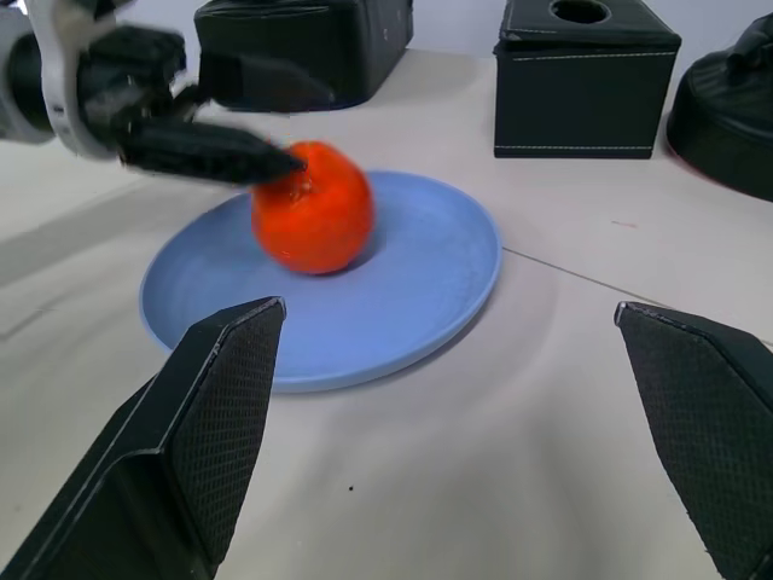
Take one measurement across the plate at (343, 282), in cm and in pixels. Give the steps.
Real size ~ 18.8 cm
Edges: (142, 318), (502, 254)
Size in pixels = sqrt((502 - 142)**2 + (318 - 254)**2) = 366 px
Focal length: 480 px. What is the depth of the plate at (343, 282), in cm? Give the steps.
Distance from the camera = focal length * real size / size in pixels = 480 * 18.8 / 366 = 24.7 cm
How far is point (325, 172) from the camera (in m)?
0.246
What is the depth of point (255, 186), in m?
0.251
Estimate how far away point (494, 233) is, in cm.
25.5
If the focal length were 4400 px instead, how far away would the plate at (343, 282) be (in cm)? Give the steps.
Distance from the camera = focal length * real size / size in pixels = 4400 * 18.8 / 366 = 226.0 cm
